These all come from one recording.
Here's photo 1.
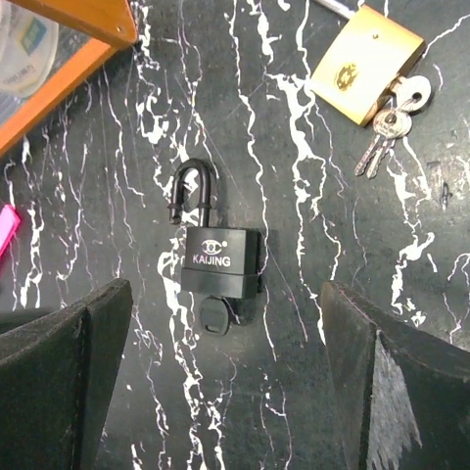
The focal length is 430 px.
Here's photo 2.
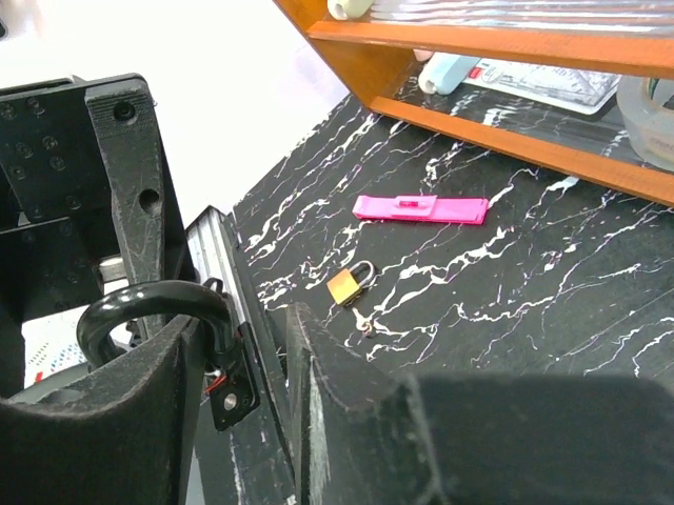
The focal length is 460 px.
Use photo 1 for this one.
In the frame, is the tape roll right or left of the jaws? left
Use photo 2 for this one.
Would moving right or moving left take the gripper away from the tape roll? left
